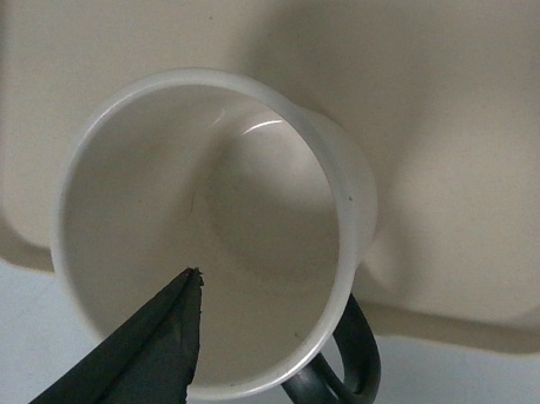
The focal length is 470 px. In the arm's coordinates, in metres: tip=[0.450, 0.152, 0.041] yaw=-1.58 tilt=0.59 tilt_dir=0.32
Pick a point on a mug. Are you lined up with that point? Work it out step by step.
Mug: at (199, 171)
Spot straight below the gripper: (403, 225)
Error right in the picture ≈ -0.091 m
Error up in the picture ≈ 0.022 m
Picture right, in the arm's axes = (cos(yaw), sin(yaw)) = (cos(-1.58), sin(-1.58)) = (-0.009, -1.000)
Picture up, in the arm's axes = (-sin(yaw), cos(yaw)) = (1.000, -0.009)
Move = error right × picture right + error up × picture up = -0.091 × (-0.009, -1.000) + 0.022 × (1.000, -0.009) = (0.023, 0.091) m
Goal = tip + move = (0.450, 0.152) + (0.023, 0.091) = (0.473, 0.243) m
Length of the move = √(0.023² + 0.091²) = 0.094 m
Lined up (within 0.02 m)? 0.094 ≥ 0.02, so no
